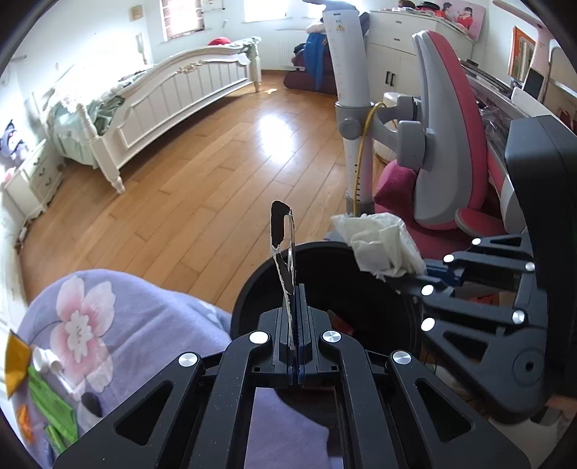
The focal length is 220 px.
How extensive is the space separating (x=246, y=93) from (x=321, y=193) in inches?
74.31

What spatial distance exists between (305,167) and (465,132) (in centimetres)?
102.4

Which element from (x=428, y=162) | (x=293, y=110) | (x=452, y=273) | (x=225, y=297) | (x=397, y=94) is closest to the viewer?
(x=452, y=273)

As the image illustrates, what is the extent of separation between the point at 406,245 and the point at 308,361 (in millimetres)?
109

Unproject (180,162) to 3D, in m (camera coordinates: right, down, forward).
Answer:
(-0.727, -0.519, 1.295)

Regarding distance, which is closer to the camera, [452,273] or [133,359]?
[452,273]

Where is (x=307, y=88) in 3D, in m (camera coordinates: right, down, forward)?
(0.202, -1.684, 2.047)

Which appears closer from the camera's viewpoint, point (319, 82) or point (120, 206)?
point (120, 206)

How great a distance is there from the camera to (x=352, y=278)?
0.397 metres

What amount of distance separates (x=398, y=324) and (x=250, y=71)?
8.433 feet

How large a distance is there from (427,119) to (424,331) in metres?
0.517

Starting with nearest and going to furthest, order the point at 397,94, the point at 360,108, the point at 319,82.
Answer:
the point at 360,108 < the point at 397,94 < the point at 319,82

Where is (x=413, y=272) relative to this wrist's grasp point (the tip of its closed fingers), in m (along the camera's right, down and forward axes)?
(0.089, -0.012, 0.009)

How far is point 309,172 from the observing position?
46.01 inches

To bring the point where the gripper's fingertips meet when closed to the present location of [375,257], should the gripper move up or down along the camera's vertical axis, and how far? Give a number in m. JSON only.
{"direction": "up", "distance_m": 0.023}

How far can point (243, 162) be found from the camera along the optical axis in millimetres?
1244

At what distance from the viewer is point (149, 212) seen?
1.037 metres

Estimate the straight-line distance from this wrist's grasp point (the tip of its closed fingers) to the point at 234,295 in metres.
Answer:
0.690

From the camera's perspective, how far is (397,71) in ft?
4.505

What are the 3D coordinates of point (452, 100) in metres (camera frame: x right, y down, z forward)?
(0.244, -0.210, 0.214)

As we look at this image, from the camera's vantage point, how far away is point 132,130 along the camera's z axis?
1.066m

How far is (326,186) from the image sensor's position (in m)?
1.101

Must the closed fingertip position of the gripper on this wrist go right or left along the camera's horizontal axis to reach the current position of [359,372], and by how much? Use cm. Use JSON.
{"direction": "right", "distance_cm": 2.2}

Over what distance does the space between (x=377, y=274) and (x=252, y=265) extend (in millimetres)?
714

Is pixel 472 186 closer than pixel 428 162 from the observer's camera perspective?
Yes

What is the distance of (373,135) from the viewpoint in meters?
0.411

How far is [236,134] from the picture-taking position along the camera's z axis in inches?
57.71
